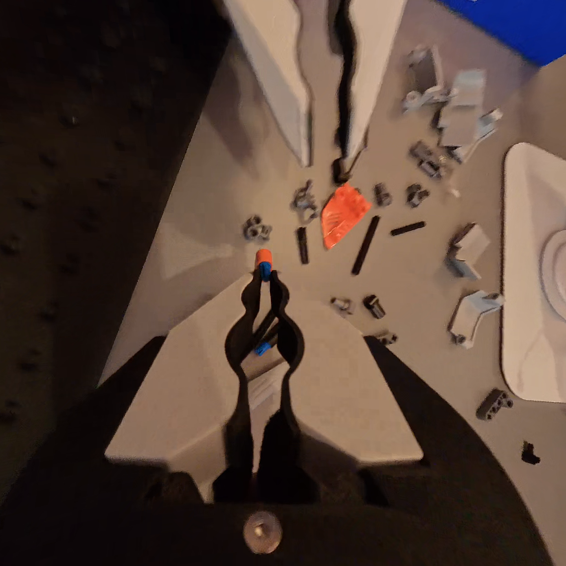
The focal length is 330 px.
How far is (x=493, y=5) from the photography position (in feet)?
0.984

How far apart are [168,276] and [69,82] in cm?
9.9

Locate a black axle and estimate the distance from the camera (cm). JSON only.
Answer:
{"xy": [264, 331], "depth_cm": 19.2}

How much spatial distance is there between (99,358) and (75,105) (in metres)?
0.118

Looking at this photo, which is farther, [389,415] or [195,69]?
[195,69]

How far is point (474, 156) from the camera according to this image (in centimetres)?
29.5

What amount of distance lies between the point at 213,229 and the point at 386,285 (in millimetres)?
128

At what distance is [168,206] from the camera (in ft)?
0.606

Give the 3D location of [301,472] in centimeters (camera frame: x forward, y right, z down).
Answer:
(18.7, 1.1, 11.3)

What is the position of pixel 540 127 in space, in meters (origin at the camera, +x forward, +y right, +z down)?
(0.339, 0.243, -0.144)

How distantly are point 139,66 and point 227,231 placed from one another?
91 mm

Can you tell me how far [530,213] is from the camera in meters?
0.310

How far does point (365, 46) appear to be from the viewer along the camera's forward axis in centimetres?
13.2

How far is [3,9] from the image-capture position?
0.486ft

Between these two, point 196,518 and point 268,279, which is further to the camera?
point 268,279

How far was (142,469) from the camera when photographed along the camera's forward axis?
0.058 meters

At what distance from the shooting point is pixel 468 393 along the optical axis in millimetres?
256

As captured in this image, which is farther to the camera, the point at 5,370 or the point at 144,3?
the point at 144,3

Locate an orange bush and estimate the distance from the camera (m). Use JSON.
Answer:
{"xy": [264, 260], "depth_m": 0.152}
